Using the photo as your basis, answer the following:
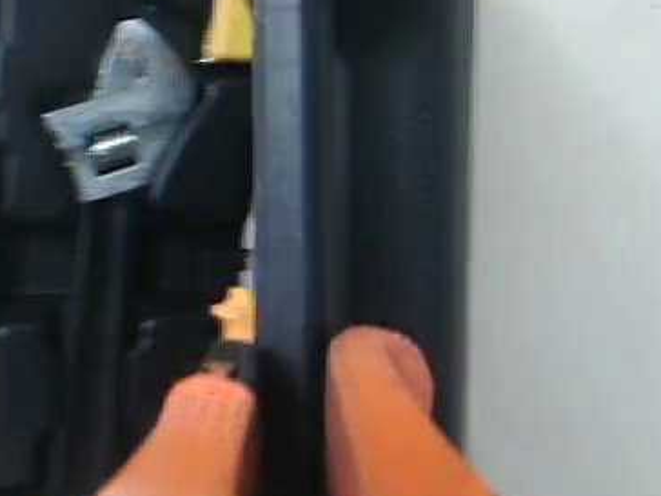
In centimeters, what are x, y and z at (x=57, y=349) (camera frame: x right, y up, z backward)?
(-8.6, -3.2, -28.3)

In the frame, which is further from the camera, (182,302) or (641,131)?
(641,131)

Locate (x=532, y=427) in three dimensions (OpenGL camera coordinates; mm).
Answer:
(87, -77, -401)

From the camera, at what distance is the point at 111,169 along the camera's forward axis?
0.284 metres

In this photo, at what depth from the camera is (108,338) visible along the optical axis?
281mm

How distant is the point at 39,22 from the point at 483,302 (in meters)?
0.214

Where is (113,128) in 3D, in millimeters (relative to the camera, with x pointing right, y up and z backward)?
(-70, 38, -284)

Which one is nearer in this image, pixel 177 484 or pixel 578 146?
pixel 177 484

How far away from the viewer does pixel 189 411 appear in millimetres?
95

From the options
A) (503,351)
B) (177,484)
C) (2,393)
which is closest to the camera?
(177,484)

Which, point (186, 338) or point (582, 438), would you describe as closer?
point (186, 338)

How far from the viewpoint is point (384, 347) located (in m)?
0.114

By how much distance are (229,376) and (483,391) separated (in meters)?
0.302

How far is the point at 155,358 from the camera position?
284mm

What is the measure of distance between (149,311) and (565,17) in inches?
9.23

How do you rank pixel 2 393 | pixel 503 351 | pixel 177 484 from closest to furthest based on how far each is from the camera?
1. pixel 177 484
2. pixel 2 393
3. pixel 503 351

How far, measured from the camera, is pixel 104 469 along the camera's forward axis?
0.911 feet

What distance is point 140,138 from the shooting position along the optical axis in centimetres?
28.6

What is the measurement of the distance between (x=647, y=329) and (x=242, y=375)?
355mm

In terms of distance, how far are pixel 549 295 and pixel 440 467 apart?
0.326m

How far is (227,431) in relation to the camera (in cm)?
9.2

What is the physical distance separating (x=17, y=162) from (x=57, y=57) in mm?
38

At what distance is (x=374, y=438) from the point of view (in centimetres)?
9.2
